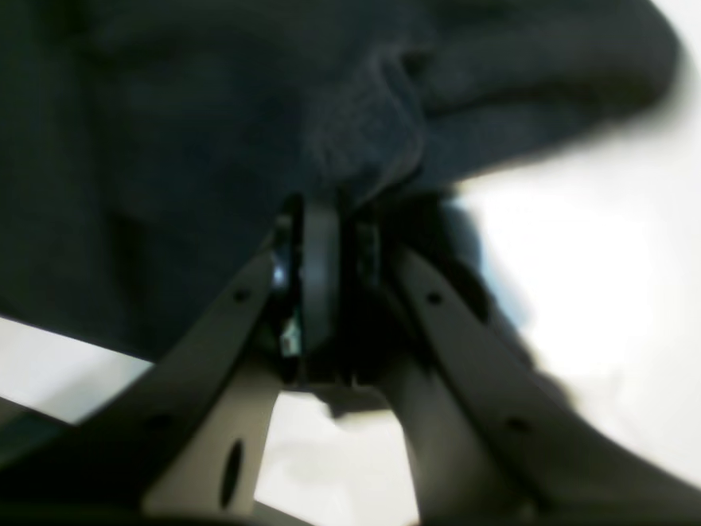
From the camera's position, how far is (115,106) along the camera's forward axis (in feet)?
0.580

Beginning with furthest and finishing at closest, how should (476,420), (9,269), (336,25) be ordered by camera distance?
1. (9,269)
2. (336,25)
3. (476,420)

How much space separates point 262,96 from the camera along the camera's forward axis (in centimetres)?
16.5

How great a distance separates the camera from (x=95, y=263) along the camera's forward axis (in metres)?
0.200

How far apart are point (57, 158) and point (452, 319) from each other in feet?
0.640

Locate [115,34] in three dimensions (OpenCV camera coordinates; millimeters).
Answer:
(-91, -88, 165)

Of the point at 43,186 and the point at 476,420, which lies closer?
the point at 476,420

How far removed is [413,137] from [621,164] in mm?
78

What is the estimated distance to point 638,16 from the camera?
139mm

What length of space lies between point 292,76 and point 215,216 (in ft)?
0.211

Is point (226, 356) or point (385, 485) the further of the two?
point (385, 485)

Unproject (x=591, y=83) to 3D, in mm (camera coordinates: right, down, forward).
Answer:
(76, -56, 140)

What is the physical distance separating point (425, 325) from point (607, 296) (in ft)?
0.435

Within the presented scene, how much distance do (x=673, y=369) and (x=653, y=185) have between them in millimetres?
76

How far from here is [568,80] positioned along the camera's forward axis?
0.459 feet

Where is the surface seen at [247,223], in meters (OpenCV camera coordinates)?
(-0.043, -0.016, 0.180)

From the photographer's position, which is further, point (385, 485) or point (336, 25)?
point (385, 485)

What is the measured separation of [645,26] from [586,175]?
0.161ft

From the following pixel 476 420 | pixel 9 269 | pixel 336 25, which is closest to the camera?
pixel 476 420

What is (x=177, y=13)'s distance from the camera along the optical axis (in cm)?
16.0

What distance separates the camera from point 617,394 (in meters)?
0.186

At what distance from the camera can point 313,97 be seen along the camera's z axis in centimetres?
16.1

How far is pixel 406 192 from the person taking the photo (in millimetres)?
159
